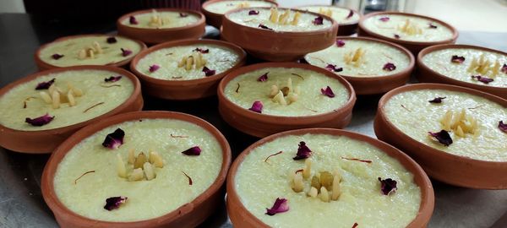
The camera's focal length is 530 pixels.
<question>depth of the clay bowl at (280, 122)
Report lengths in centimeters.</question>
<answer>39.6 cm</answer>
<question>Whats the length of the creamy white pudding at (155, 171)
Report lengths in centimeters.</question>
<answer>11.5 cm</answer>
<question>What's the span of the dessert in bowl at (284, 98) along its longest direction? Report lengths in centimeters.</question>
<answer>11.3 cm</answer>
